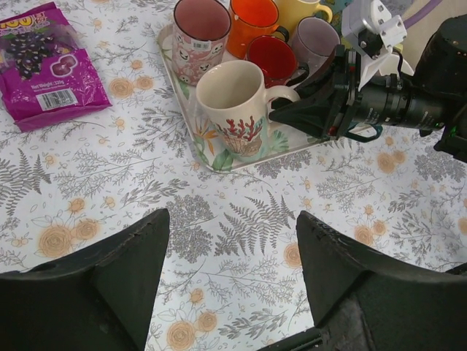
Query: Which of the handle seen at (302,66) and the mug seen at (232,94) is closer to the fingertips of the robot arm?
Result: the mug
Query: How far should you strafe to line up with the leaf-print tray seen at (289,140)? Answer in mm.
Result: 103 millimetres to the right
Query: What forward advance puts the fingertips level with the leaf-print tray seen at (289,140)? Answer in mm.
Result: 321 millimetres
